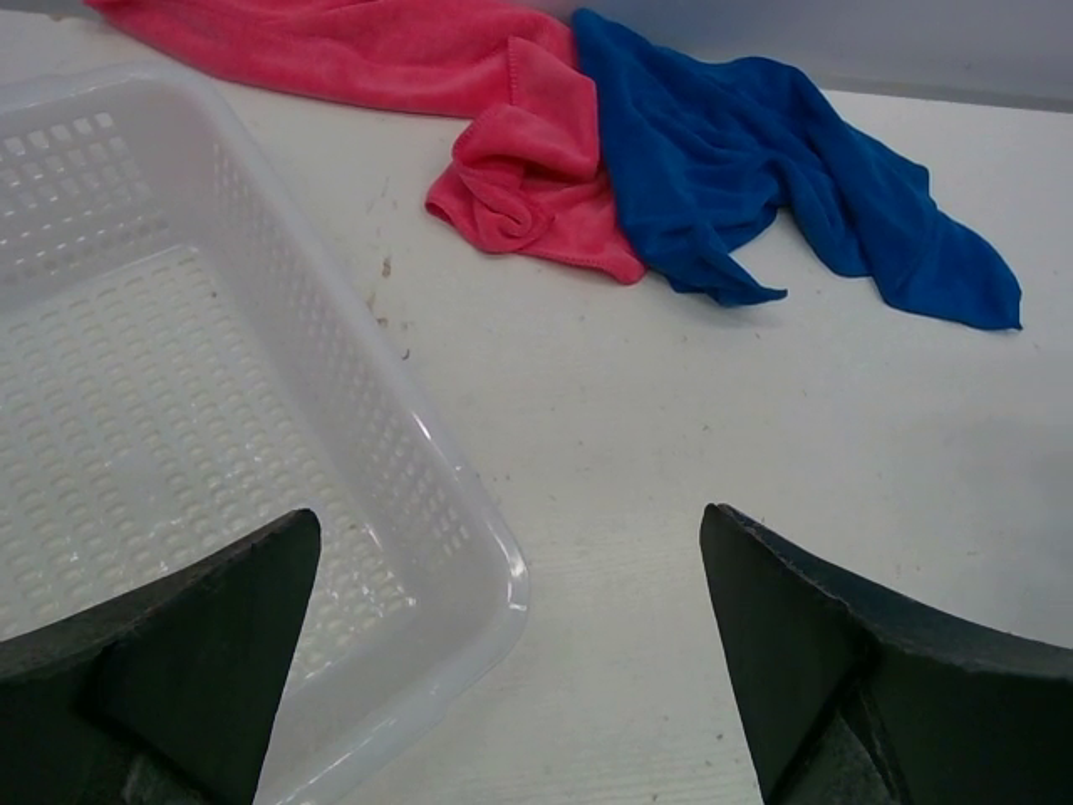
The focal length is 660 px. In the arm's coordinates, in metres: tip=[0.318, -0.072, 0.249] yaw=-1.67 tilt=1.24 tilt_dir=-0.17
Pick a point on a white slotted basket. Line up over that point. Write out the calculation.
White slotted basket: pixel (203, 384)
Going straight down, the gripper lands at: (452, 602)
Gap right in the picture ~ -0.147 m
Gap up in the picture ~ 0.122 m
Picture right, in the arm's axes = (cos(yaw), sin(yaw)) = (cos(-1.67), sin(-1.67)) = (-0.099, -0.995)
Picture up, in the arm's axes = (-sin(yaw), cos(yaw)) = (0.995, -0.099)
Move = gap right * picture right + gap up * picture up = -0.147 * (-0.099, -0.995) + 0.122 * (0.995, -0.099) = (0.136, 0.134) m
Goal = tip + move = (0.318, -0.072) + (0.136, 0.134) = (0.454, 0.062) m
Length of the move = sqrt(0.136**2 + 0.134**2) = 0.191 m
Already lined up (within 0.02 m)? 0.191 >= 0.02, so no
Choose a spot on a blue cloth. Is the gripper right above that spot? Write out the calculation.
Blue cloth: pixel (713, 146)
Going straight down, the gripper lands at: (452, 602)
Gap right in the picture ~ 0.185 m
Gap up in the picture ~ 0.348 m
Picture right, in the arm's axes = (cos(yaw), sin(yaw)) = (cos(-1.67), sin(-1.67)) = (-0.099, -0.995)
Picture up, in the arm's axes = (-sin(yaw), cos(yaw)) = (0.995, -0.099)
Move = gap right * picture right + gap up * picture up = 0.185 * (-0.099, -0.995) + 0.348 * (0.995, -0.099) = (0.328, -0.219) m
Goal = tip + move = (0.318, -0.072) + (0.328, -0.219) = (0.646, -0.291) m
Length of the move = sqrt(0.328**2 + (-0.219)**2) = 0.394 m
Lined up (within 0.02 m)? 0.394 >= 0.02, so no
